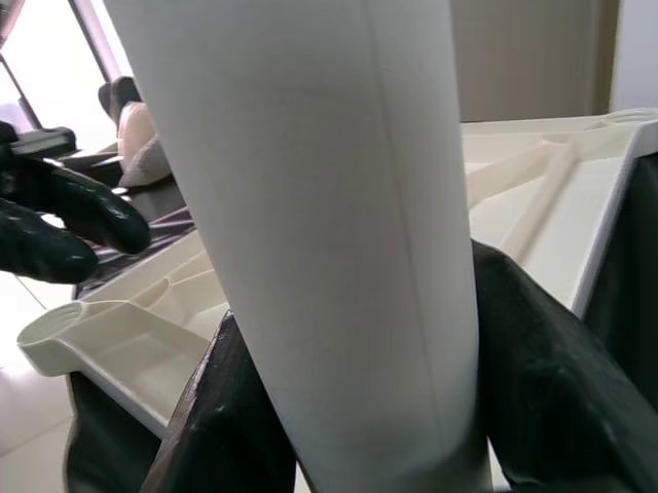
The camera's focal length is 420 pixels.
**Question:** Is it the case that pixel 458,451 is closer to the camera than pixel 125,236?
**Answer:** yes

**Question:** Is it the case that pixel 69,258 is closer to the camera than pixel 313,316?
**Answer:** no

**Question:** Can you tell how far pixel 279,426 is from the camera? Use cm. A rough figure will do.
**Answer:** 6 centimetres

